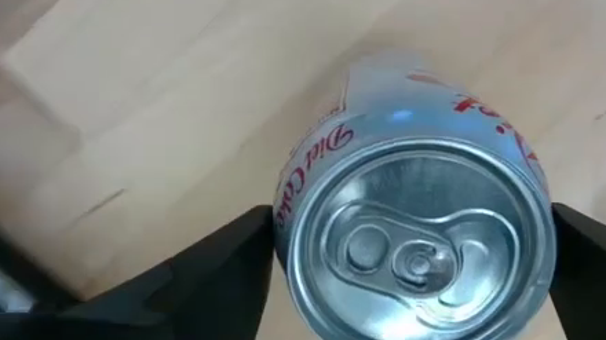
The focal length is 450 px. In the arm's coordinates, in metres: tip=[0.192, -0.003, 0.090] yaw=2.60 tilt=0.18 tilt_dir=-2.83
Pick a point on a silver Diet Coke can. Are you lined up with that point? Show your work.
Silver Diet Coke can: pixel (412, 237)
Spot straight below the gripper: (395, 224)
Error right in the image ≈ 0.001 m
Error up in the image ≈ 0.002 m
Image right, in the arm's axes = (cos(yaw), sin(yaw)) = (cos(2.60), sin(2.60)) = (-0.857, 0.516)
Image up, in the arm's axes = (-sin(yaw), cos(yaw)) = (-0.516, -0.857)
Move = error right × image right + error up × image up = 0.001 × (-0.857, 0.516) + 0.002 × (-0.516, -0.857) = (-0.002, -0.001) m
Target = tip + move = (0.192, -0.003) + (-0.002, -0.001) = (0.190, -0.004) m
Distance to move = √((-0.002)² + (-0.001)²) = 0.002 m
Lined up (within 0.02 m)? 0.002 < 0.02, so yes
